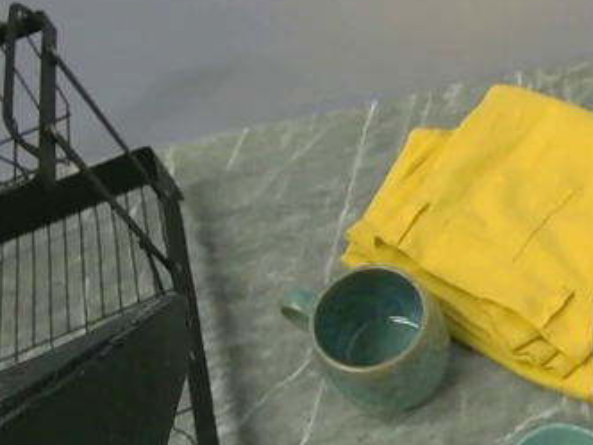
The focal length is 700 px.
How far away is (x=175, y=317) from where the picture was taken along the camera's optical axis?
0.482 feet

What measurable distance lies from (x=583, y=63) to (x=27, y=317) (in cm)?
63.2

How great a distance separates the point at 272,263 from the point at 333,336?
152 millimetres

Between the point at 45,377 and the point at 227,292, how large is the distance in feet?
1.94

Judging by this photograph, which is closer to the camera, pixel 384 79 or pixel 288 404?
pixel 288 404

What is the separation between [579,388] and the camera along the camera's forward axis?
502 millimetres

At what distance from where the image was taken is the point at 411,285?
53.4cm

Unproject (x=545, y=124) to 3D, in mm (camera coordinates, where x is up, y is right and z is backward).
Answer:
(95, 238, -647)

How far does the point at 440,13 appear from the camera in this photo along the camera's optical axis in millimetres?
691

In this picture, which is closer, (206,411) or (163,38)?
(206,411)

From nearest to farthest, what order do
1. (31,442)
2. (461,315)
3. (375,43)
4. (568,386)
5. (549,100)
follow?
(31,442)
(568,386)
(461,315)
(549,100)
(375,43)

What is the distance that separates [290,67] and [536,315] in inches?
14.99

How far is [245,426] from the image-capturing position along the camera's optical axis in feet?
1.97

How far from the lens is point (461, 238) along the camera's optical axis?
598mm

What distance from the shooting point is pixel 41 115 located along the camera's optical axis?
1.710 feet

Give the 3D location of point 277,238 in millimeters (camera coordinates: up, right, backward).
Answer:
(-16, -17, -709)

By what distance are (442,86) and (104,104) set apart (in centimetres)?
37.0

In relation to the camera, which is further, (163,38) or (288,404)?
(163,38)

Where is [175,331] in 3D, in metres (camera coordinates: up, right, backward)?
(-0.022, -0.024, -0.147)

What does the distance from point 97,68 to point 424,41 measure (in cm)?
34.1

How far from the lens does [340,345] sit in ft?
1.86

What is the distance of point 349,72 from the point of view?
75.6 centimetres

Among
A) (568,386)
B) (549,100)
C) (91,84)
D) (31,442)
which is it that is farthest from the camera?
(91,84)
